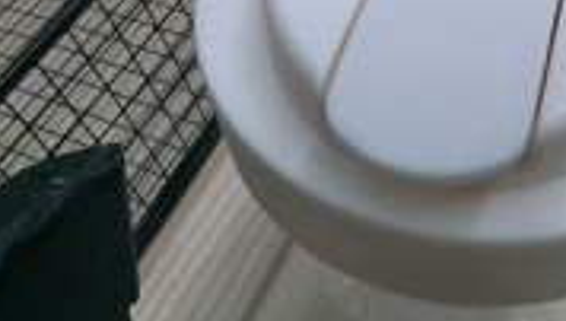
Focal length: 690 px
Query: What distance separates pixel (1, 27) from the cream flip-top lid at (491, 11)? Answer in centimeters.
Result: I'd say 32.3 cm.
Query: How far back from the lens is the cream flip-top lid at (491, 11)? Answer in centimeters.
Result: It's roughly 7.2 cm from the lens.
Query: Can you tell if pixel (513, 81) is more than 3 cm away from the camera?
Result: yes
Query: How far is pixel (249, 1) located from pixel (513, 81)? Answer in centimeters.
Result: Around 3.9 cm.
